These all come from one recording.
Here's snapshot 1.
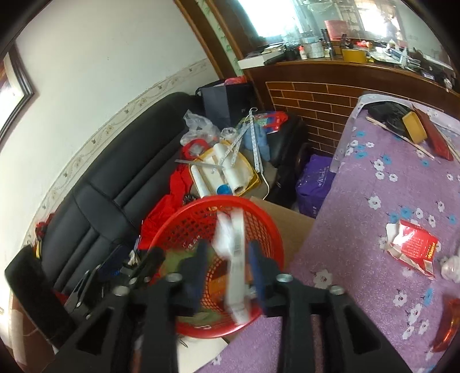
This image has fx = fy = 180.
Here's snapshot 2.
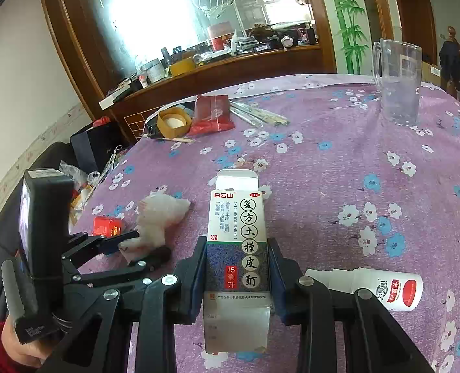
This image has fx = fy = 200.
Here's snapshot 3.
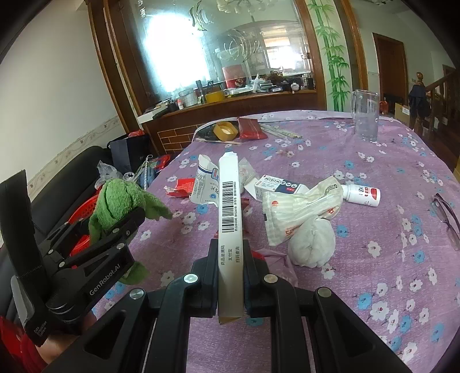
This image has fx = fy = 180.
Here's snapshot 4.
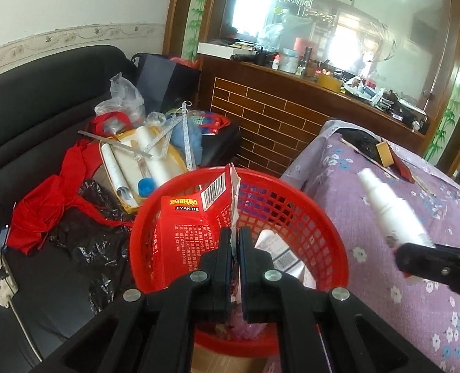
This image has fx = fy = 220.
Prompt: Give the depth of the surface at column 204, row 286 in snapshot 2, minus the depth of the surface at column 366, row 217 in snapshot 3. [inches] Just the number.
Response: -4.8

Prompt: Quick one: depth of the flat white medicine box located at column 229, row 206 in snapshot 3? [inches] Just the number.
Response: 4.5

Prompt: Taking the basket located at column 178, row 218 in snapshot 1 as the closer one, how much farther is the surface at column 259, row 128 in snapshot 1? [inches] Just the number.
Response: 22.1

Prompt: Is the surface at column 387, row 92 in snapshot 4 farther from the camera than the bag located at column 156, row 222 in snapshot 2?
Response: yep

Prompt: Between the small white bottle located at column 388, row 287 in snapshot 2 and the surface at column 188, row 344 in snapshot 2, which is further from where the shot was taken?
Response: surface at column 188, row 344 in snapshot 2

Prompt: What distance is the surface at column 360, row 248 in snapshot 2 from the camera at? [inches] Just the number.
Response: 5.7

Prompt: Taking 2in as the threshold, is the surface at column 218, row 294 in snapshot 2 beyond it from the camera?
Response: yep

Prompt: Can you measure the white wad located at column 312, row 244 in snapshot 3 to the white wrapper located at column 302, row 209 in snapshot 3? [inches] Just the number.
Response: 2.4

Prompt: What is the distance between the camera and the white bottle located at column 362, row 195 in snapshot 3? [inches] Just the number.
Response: 8.6

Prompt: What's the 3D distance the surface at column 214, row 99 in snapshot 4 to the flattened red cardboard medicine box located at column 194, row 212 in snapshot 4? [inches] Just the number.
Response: 41.3

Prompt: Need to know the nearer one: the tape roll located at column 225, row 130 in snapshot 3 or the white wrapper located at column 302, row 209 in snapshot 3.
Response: white wrapper

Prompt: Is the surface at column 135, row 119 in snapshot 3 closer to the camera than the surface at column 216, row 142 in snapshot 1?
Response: nope

